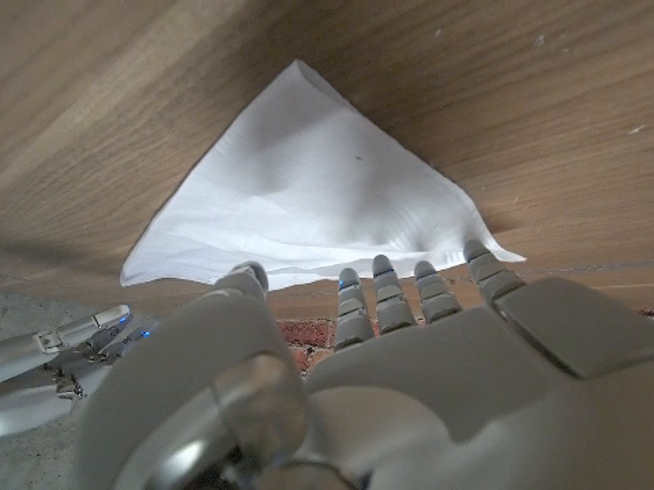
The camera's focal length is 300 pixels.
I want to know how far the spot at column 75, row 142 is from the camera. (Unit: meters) 0.171 meters
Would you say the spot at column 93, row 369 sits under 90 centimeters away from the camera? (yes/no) yes
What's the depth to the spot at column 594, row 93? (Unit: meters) 0.109 meters
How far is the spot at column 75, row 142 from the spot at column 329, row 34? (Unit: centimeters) 14.9 centimeters
